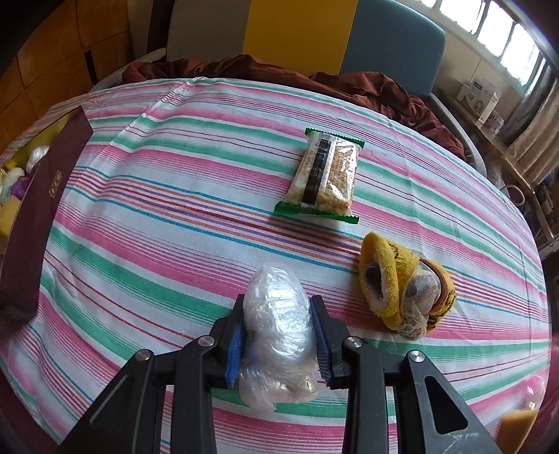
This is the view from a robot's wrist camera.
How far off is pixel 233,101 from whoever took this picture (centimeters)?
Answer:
23.1 centimeters
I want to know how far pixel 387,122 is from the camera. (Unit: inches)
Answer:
10.6 inches
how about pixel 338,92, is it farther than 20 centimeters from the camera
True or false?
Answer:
true
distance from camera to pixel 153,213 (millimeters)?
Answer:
145 millimeters
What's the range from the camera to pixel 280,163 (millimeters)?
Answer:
186 millimeters
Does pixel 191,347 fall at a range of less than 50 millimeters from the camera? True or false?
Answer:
false
